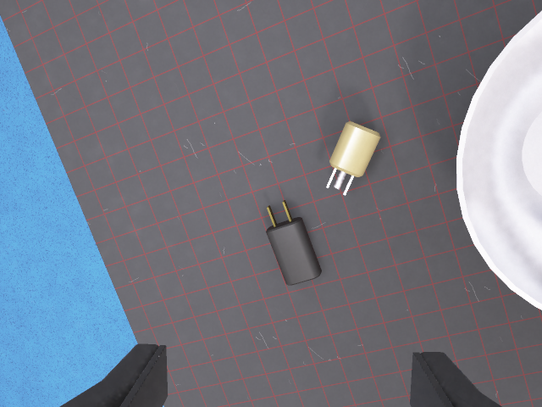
Prompt: how far is the plug at [293, 248] from pixel [253, 194] in real life
A. 3.3 cm
B. 8.7 cm
C. 5.3 cm
D. 2.0 cm
Response: C

Prompt: between pixel [196, 354] and the charger at [352, 153] which is further from camera
A. the charger at [352, 153]
B. pixel [196, 354]
Response: B

Prompt: If you stretched a string from the charger at [352, 153] straight to pixel [278, 71], how long would it be?
A. 4.1 cm
B. 2.0 cm
C. 8.5 cm
D. 0.9 cm
Response: C

Prompt: does the camera sit more than 40 cm from pixel [298, 157]
A. Yes
B. No
Response: B

Prompt: Which is at less depth: pixel [130, 292] or pixel [278, 71]?
A. pixel [278, 71]
B. pixel [130, 292]
Response: A

